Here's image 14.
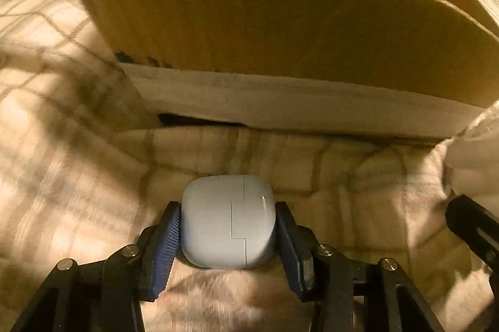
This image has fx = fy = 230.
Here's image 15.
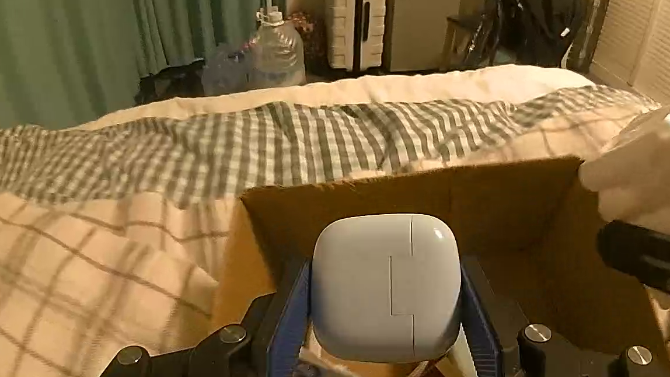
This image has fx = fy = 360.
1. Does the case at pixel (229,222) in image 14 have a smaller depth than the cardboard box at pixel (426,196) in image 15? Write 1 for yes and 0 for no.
1
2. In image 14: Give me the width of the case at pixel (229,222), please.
4.5 cm
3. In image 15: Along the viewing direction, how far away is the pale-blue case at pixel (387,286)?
10.3 cm
